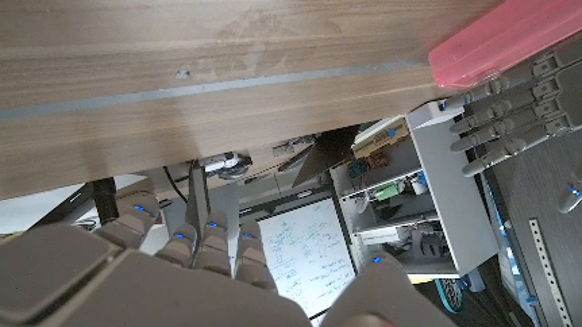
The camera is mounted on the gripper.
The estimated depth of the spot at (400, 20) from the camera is 37.5 centimeters.
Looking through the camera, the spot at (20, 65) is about 22.5 centimeters away.
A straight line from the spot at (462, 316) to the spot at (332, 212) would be 108.4 centimeters long.
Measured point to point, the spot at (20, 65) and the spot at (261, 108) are 29.2 centimeters apart.
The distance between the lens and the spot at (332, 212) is 225.2 centimeters.
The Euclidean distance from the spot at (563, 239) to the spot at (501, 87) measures 186.2 centimeters.
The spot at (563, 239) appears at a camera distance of 168.6 centimeters.
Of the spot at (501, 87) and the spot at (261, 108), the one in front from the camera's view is the spot at (501, 87).
